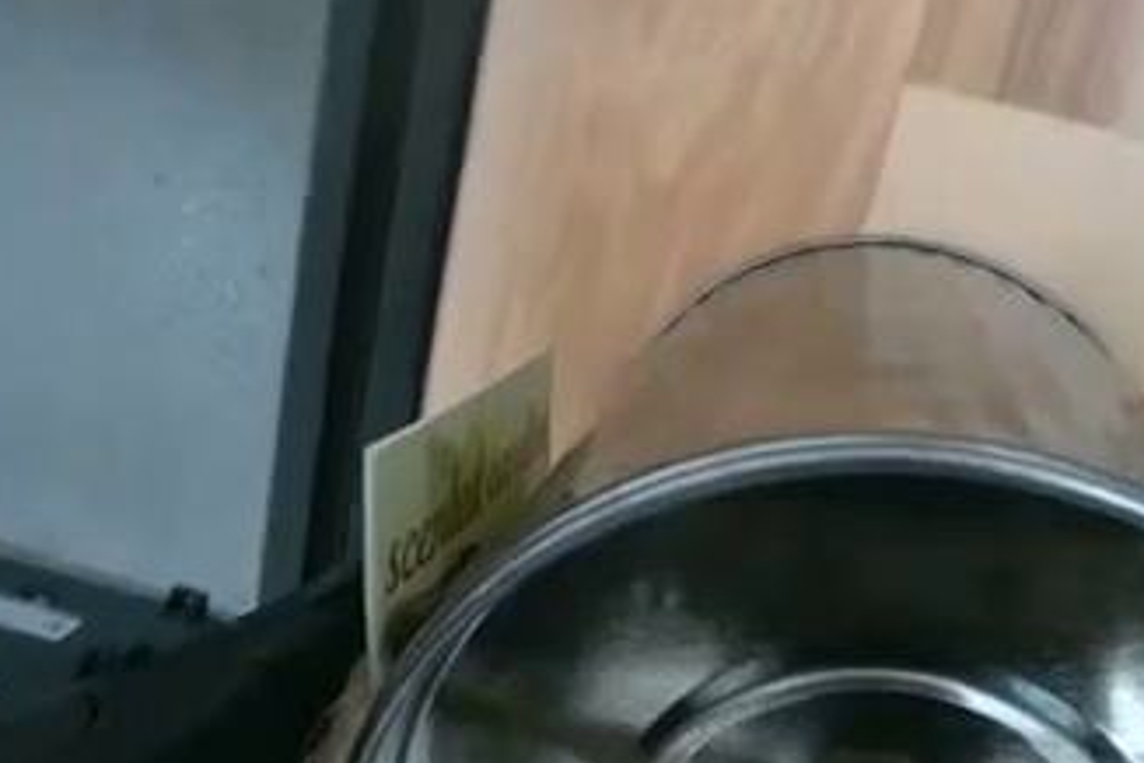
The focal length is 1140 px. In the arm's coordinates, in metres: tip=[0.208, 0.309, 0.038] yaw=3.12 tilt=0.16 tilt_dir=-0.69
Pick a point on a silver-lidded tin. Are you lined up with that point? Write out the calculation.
Silver-lidded tin: pixel (893, 645)
Spot straight below the gripper: (849, 602)
Gap right in the image ≈ 0.004 m
Gap up in the image ≈ 0.012 m, ignoring height (the point only appears below the landing spot because of the viewpoint)
Image right, in the arm's axes = (cos(yaw), sin(yaw)) = (cos(3.12), sin(3.12)) = (-1.000, 0.022)
Image up, in the arm's axes = (-sin(yaw), cos(yaw)) = (-0.022, -1.000)
Move = gap right × image right + gap up × image up = 0.004 × (-1.000, 0.022) + 0.012 × (-0.022, -1.000) = (-0.004, -0.012) m
Goal = tip + move = (0.208, 0.309) + (-0.004, -0.012) = (0.204, 0.297) m
Length of the move = √((-0.004)² + (-0.012)²) = 0.013 m
Lined up (within 0.02 m)? 0.013 < 0.02, so yes
